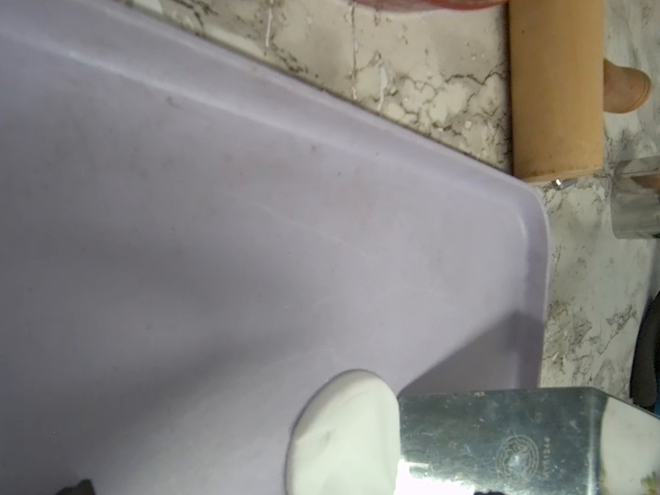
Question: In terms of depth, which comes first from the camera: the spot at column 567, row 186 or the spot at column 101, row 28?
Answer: the spot at column 101, row 28

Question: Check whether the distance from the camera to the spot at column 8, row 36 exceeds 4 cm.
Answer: yes

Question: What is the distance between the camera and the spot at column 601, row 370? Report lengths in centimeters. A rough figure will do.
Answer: ~39 cm

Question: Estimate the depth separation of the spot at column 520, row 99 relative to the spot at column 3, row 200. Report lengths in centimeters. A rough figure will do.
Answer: ~16 cm

